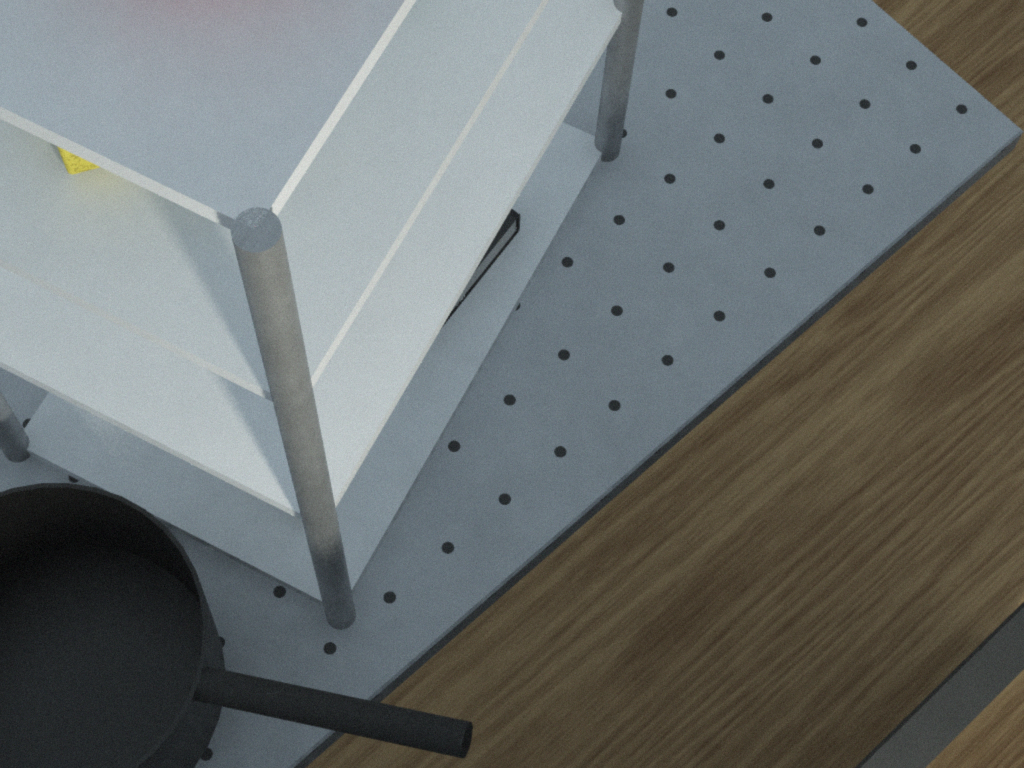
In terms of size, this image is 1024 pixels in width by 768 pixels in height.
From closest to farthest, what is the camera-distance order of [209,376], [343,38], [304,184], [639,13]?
[343,38] < [304,184] < [209,376] < [639,13]

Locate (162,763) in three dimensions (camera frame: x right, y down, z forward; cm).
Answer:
(-21.2, 23.1, 109.8)

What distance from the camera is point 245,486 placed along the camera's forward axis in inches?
41.35

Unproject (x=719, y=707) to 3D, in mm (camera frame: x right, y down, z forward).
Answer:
(233, 363, 2029)

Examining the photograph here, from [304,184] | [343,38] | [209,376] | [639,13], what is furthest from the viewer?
[639,13]

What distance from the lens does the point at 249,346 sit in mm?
886

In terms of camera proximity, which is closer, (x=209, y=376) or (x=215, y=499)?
(x=209, y=376)

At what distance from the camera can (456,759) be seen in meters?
1.998

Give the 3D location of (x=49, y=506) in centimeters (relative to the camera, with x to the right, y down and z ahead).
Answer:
(-29.6, 7.8, 115.6)

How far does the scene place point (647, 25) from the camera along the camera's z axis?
55.50 inches

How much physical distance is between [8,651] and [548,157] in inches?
20.56

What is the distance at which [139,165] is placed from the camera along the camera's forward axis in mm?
719

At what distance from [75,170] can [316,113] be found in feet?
0.769

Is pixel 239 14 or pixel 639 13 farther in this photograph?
pixel 639 13

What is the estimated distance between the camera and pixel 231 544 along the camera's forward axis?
4.014 feet

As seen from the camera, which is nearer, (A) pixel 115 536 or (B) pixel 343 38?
(B) pixel 343 38

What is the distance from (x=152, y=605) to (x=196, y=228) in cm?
38.7

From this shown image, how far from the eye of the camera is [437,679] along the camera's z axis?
2.033 meters

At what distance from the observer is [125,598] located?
121.5cm

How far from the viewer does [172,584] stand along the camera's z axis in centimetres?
121.9

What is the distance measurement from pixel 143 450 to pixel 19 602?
131mm

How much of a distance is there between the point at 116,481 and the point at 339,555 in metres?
0.236

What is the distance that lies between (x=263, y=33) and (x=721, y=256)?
644mm
